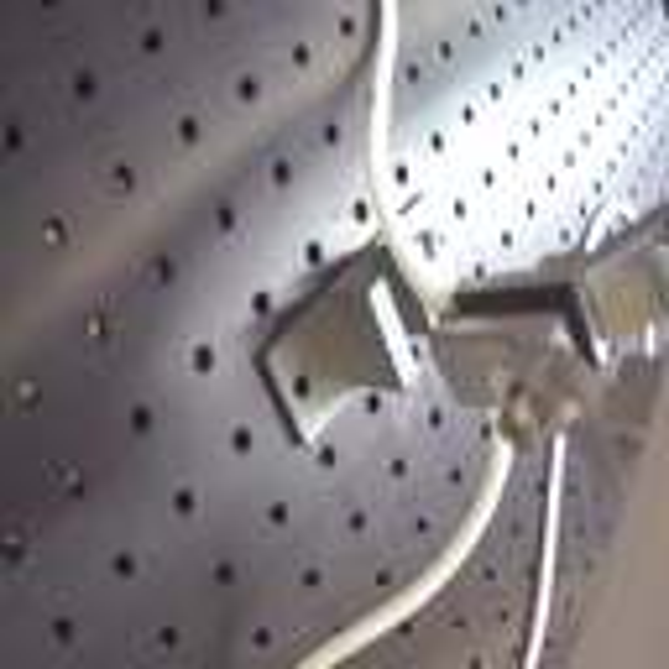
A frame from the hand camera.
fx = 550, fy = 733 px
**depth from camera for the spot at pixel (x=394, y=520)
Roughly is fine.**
Looks like 0.22 meters.

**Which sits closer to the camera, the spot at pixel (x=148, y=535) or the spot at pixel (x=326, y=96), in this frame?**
The spot at pixel (x=148, y=535), by the look of it.

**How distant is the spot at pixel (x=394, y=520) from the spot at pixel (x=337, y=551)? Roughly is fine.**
0.03 meters or so.

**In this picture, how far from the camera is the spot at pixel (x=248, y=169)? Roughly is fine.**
0.18 meters from the camera.

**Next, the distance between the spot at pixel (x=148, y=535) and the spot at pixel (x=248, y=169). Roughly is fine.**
Around 0.10 meters, point to point.

